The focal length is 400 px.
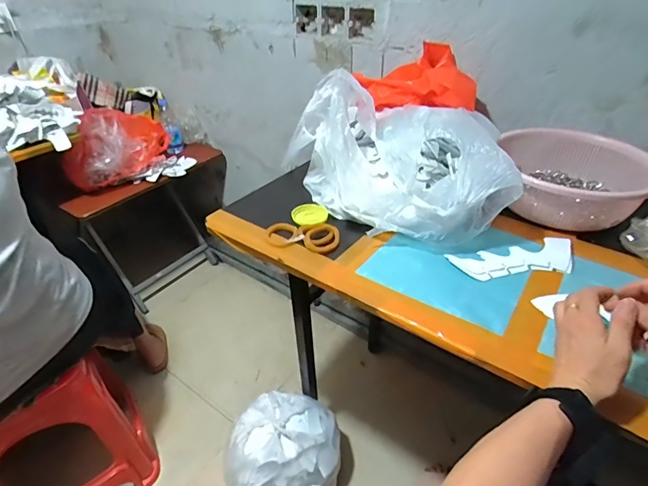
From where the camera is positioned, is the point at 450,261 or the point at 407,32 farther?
the point at 407,32

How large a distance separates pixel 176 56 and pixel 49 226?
2.497ft

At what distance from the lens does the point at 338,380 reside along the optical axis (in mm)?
1362

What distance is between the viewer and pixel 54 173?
1239mm

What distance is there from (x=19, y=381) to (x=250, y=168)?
1034 mm

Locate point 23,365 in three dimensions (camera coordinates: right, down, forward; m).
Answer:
(-0.567, 0.231, 0.754)

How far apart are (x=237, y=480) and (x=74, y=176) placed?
101.5 centimetres

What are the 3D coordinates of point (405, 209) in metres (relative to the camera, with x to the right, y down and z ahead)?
(0.134, -0.055, 0.657)

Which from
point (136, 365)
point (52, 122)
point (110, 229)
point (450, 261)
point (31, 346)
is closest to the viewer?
point (450, 261)

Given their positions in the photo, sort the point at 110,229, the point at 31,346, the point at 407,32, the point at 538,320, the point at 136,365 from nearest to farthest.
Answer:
the point at 538,320, the point at 31,346, the point at 407,32, the point at 136,365, the point at 110,229

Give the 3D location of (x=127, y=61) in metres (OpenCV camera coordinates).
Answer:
(-0.818, -0.755, 1.667)

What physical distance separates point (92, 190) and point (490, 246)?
4.032 feet

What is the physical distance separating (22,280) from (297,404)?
0.680 metres

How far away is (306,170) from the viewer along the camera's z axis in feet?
3.064

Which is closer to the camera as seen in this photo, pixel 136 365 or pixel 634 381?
pixel 634 381

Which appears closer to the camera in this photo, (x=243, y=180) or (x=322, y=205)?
(x=322, y=205)

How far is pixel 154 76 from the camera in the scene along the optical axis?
1.613m

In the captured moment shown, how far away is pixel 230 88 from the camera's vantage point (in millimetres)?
1433

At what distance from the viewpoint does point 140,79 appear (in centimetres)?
167.6

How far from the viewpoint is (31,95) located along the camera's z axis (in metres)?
1.137

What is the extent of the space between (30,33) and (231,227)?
143.0cm

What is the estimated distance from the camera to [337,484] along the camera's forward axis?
1.033 m

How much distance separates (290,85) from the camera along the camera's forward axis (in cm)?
125.4
